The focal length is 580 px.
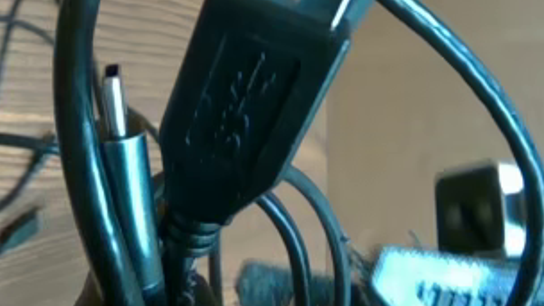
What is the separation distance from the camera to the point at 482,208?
283 millimetres

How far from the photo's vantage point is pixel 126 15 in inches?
18.62

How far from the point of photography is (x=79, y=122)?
6.9 centimetres

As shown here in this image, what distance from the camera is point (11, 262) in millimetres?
370

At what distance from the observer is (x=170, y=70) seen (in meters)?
0.537

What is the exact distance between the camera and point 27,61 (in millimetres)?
374

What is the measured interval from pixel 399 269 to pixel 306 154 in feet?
2.232

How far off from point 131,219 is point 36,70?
1.138 ft

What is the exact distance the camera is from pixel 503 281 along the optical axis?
0.197 meters

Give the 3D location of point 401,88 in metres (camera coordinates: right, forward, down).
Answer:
(0.185, 0.898, -0.097)

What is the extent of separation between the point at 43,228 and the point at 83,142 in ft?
1.177

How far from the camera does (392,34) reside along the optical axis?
904 mm

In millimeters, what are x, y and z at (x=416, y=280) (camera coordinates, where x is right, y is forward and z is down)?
(41, 188, 37)

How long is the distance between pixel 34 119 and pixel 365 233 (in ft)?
2.069

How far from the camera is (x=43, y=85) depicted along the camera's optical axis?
38.9cm

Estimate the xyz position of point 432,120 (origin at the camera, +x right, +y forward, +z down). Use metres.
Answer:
(0.221, 0.883, -0.049)
